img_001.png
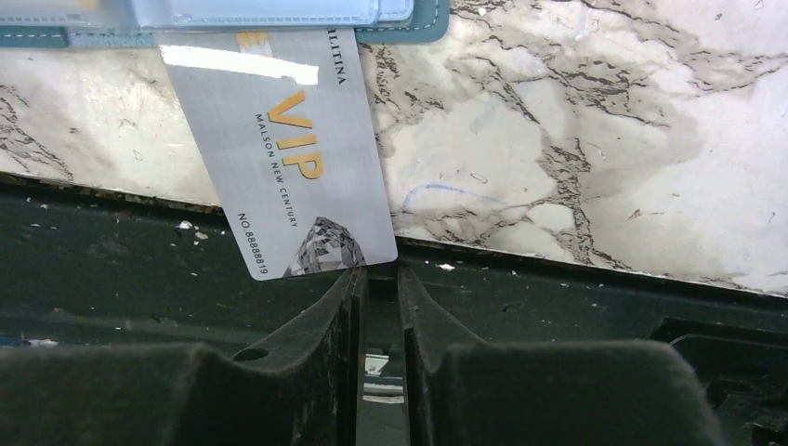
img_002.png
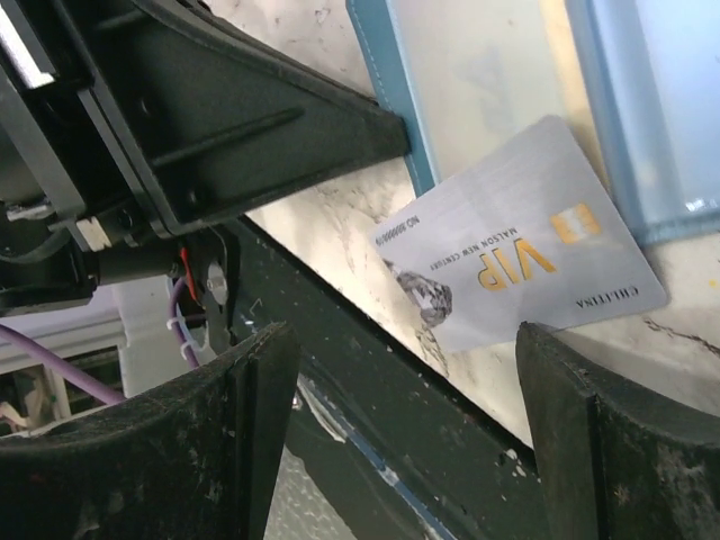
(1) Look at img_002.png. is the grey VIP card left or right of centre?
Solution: right
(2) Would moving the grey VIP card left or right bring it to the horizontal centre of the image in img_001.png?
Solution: right
